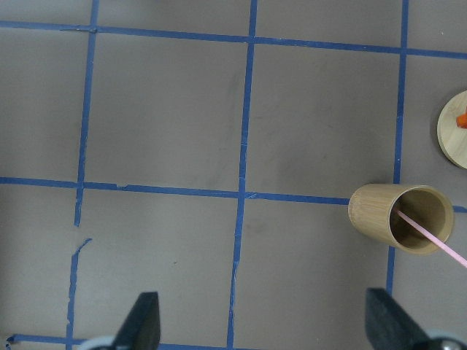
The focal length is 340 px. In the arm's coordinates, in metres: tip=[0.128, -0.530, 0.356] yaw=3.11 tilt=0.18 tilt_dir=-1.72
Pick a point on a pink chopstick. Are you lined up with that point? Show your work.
Pink chopstick: pixel (454, 255)
Spot straight below the gripper: (239, 228)
Gap right in the picture ~ 0.234 m
Gap up in the picture ~ -0.023 m
Picture right, in the arm's axes = (cos(yaw), sin(yaw)) = (cos(3.11), sin(3.11)) = (-1.000, 0.032)
Picture up, in the arm's axes = (-sin(yaw), cos(yaw)) = (-0.032, -1.000)
Move = gap right * picture right + gap up * picture up = 0.234 * (-1.000, 0.032) + (-0.023) * (-0.032, -1.000) = (-0.233, 0.030) m
Target = tip + move = (0.128, -0.530) + (-0.233, 0.030) = (-0.105, -0.500) m
Distance to move = sqrt((-0.233)**2 + 0.030**2) = 0.235 m
Lined up (within 0.02 m)? 0.235 >= 0.02, so no
